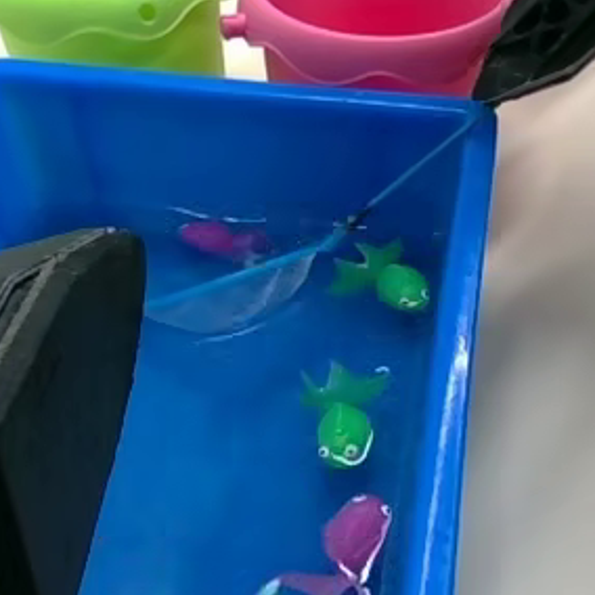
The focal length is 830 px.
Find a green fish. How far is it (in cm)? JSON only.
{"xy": [401, 285], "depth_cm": 28.3}
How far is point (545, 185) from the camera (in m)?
0.358
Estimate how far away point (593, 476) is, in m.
0.249
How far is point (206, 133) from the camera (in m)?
0.289
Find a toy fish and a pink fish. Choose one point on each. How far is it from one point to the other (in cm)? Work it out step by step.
Toy fish: pixel (346, 432), depth ~ 24.0 cm
Pink fish: pixel (210, 237), depth ~ 30.9 cm
Difference across the image ~ 8.1 cm
Depth difference = 30.9 - 24.0 = 6.9 cm
Total distance = sqrt(difference across the image**2 + depth difference**2) = sqrt(8.1**2 + 6.9**2) = 10.6 cm
